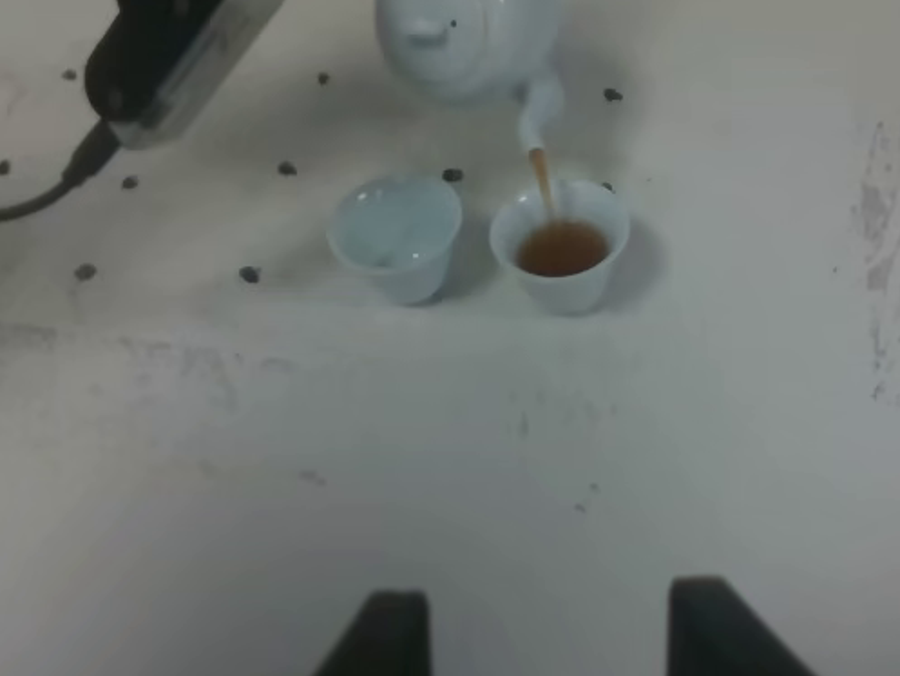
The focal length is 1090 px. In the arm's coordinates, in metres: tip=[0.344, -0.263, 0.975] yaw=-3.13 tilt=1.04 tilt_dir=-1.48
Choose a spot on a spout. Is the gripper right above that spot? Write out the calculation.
Spout: at (544, 107)
Where the gripper would land: below the image
Error right in the image ≈ -0.011 m
Error up in the image ≈ 0.332 m
Image right, in the arm's axes = (cos(yaw), sin(yaw)) = (cos(-3.13), sin(-3.13)) = (-1.000, -0.012)
Image up, in the arm's axes = (-sin(yaw), cos(yaw)) = (0.012, -1.000)
Move = error right × image right + error up × image up = -0.011 × (-1.000, -0.012) + 0.332 × (0.012, -1.000) = (0.015, -0.332) m
New position = tip + move = (0.344, -0.263) + (0.015, -0.332) = (0.359, -0.595) m
Distance to move = √(0.015² + (-0.332)²) = 0.332 m
Lined up (within 0.02 m)? 0.332 ≥ 0.02, so no
